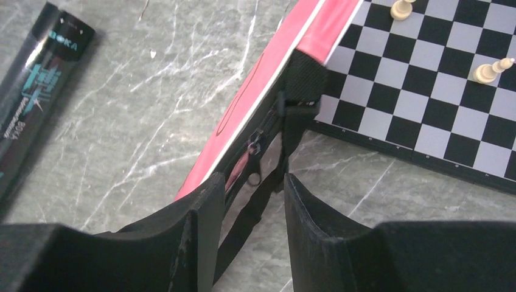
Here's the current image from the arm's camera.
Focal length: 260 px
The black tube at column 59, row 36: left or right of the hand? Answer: Pretty sure it's left.
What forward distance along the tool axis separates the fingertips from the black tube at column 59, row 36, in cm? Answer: 28.3 centimetres ahead.
